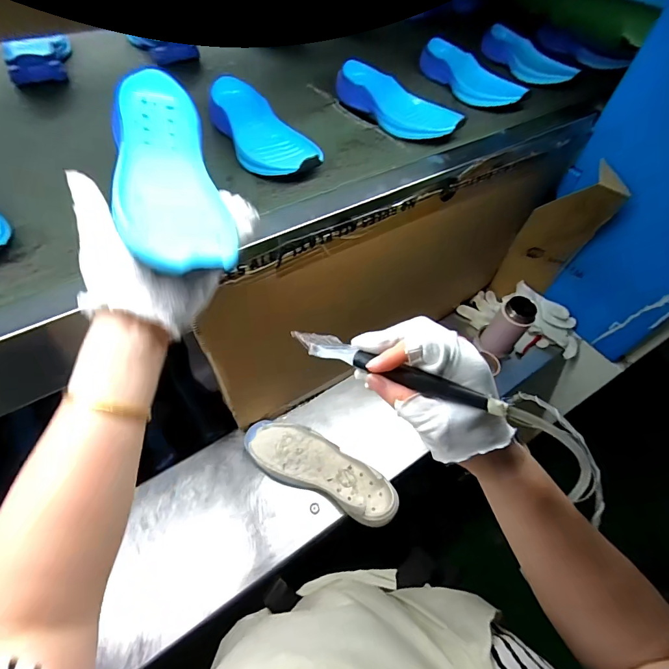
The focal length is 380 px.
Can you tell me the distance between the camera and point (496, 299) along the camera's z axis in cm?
94.9

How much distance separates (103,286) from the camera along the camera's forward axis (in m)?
0.281

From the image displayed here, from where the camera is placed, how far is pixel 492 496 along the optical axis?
29.8 centimetres

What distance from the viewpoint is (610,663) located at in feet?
0.896

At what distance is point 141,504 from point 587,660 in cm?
61.4

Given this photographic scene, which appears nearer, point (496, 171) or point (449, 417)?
point (449, 417)

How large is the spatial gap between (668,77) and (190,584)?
1.139 meters

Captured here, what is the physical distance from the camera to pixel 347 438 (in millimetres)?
718

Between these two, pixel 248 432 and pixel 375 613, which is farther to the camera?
pixel 248 432

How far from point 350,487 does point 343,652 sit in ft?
1.337

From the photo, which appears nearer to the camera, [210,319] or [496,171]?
[496,171]

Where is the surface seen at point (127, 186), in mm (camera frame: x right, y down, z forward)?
(-166, -119, 305)

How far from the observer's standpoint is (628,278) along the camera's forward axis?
771 millimetres

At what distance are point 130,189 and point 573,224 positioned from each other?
74.8 centimetres

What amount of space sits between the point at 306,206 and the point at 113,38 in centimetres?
59.3

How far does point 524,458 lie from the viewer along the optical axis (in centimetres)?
27.2

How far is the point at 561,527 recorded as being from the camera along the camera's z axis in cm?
27.0

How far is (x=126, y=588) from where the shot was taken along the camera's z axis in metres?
0.572

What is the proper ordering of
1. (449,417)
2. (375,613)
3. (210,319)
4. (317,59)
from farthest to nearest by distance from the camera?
(317,59), (210,319), (375,613), (449,417)

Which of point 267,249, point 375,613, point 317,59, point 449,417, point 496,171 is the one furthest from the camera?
point 317,59

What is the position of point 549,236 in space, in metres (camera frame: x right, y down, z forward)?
(0.440, -0.200, 0.774)

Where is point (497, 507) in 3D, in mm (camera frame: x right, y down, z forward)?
(130, 138, 302)

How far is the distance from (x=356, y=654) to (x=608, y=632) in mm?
179
